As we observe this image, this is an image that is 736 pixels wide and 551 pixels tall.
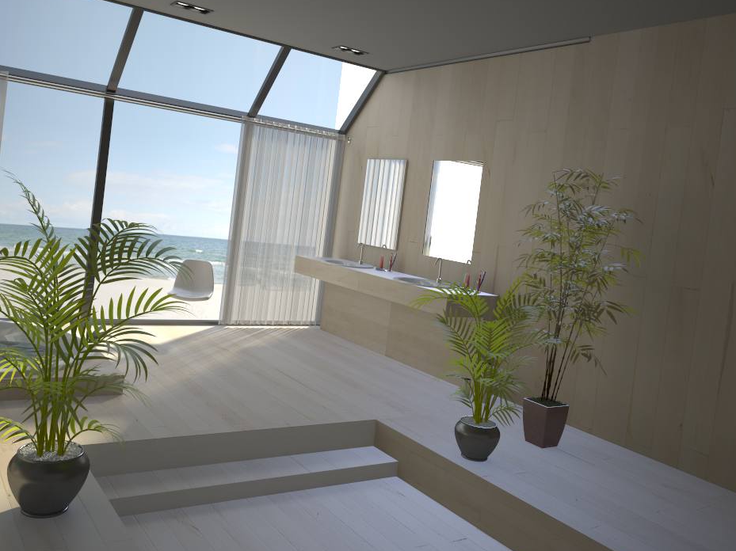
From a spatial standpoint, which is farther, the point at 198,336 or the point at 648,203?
the point at 198,336

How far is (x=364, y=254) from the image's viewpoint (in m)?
7.17

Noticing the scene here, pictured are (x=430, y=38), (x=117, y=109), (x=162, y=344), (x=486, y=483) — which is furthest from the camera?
(x=117, y=109)

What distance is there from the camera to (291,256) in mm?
7312

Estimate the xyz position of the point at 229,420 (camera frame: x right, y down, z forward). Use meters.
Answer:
(-0.82, 0.85, 4.20)

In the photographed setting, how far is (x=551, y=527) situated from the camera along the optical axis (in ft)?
11.1

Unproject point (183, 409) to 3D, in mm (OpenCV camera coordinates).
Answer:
(-1116, 808, 4305)

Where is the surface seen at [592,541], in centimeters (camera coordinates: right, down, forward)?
(100, 118, 320)

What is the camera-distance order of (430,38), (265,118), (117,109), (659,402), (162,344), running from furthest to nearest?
(117,109), (265,118), (162,344), (430,38), (659,402)

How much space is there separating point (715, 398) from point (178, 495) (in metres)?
3.04

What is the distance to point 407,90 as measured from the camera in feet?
22.0

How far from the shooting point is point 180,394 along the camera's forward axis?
15.1 feet

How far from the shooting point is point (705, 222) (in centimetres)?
421

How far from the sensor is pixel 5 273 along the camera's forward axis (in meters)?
15.2

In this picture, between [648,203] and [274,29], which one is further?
[274,29]

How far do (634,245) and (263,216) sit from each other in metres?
3.74

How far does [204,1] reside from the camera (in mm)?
5171

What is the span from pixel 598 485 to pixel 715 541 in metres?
0.65

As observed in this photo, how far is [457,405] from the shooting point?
16.9 ft

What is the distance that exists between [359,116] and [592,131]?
3.06 metres

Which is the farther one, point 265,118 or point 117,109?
point 117,109

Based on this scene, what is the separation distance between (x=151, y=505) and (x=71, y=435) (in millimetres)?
571

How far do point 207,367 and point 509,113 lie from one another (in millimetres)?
3096
